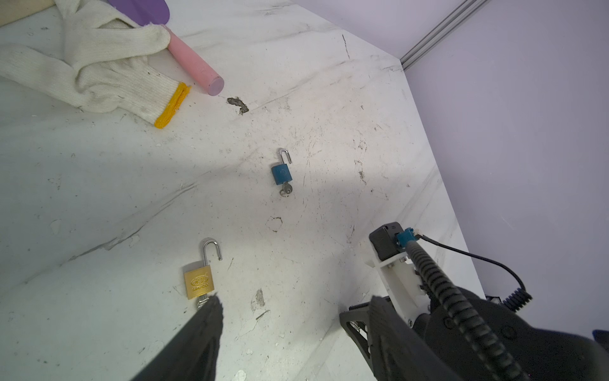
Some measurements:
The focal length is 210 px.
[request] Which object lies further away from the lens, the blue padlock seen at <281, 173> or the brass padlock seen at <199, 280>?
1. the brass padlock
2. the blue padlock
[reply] 2. the blue padlock
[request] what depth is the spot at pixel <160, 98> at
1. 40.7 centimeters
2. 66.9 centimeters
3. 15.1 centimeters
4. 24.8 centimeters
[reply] 4. 24.8 centimeters
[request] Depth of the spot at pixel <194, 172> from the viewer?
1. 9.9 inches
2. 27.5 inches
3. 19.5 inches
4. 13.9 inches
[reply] 1. 9.9 inches
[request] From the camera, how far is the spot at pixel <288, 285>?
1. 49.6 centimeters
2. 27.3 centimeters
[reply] 2. 27.3 centimeters
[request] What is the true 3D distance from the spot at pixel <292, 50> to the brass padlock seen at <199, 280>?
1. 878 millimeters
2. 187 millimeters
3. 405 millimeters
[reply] 3. 405 millimeters
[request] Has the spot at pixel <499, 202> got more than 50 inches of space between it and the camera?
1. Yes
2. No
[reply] 2. No
